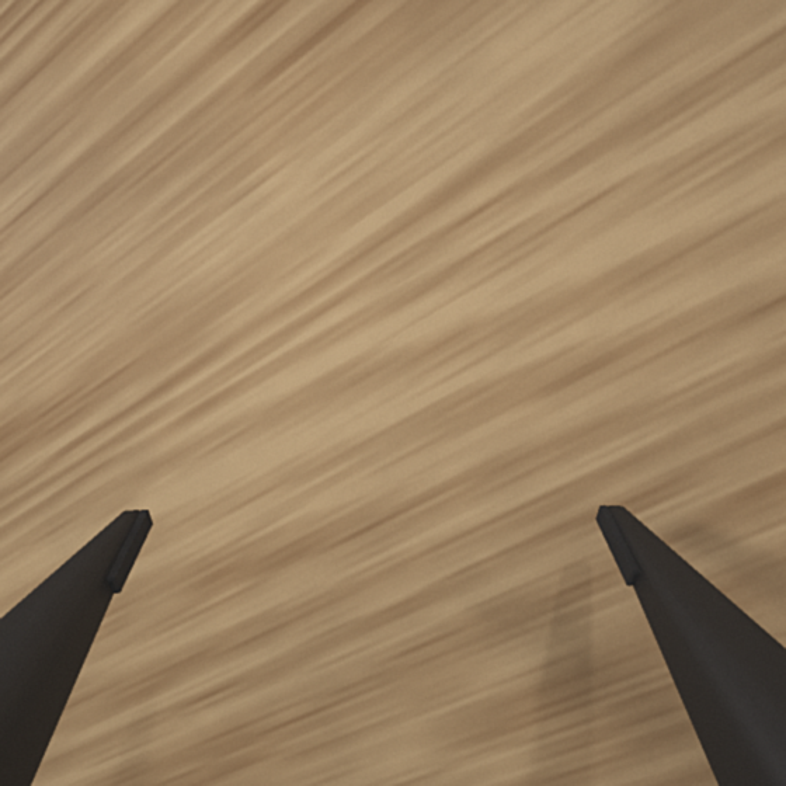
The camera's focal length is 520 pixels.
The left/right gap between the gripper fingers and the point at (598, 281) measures 58 millimetres to the right.
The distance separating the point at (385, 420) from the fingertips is 32 millimetres.
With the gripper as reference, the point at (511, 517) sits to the right.
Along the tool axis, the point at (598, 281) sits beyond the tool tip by 36 millimetres.
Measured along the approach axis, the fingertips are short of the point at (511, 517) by 11 millimetres.
